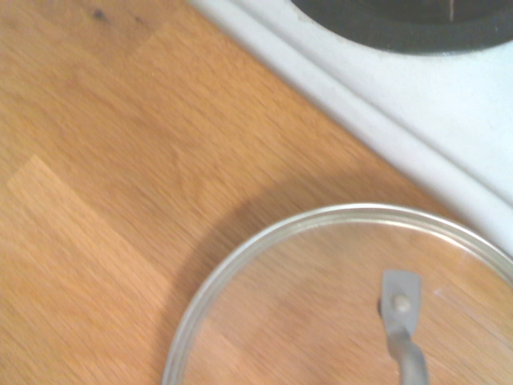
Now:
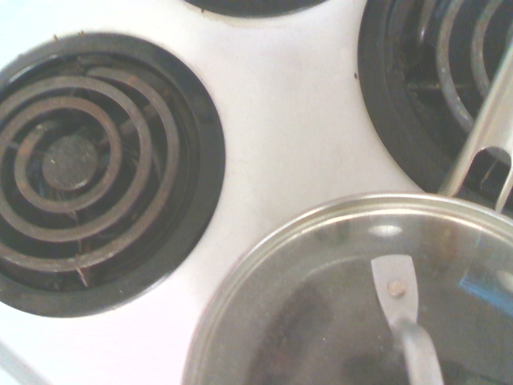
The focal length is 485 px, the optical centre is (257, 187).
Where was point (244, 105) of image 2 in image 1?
out of view
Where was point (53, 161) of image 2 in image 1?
out of view
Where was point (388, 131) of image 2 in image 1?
out of view
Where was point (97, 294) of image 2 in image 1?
[467, 34]
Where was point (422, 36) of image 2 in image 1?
out of view
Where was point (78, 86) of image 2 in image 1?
out of view
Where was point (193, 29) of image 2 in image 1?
out of view
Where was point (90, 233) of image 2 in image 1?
out of view
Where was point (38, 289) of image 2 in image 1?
[390, 24]
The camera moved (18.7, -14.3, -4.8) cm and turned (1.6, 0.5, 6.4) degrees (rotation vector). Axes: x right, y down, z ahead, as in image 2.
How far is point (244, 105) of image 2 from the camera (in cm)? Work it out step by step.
Match in image 1: out of view, so can't triangulate
Depth ≈ 32.3 cm
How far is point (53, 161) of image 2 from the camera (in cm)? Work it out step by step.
Match in image 1: out of view, so can't triangulate
Depth ≈ 32.0 cm
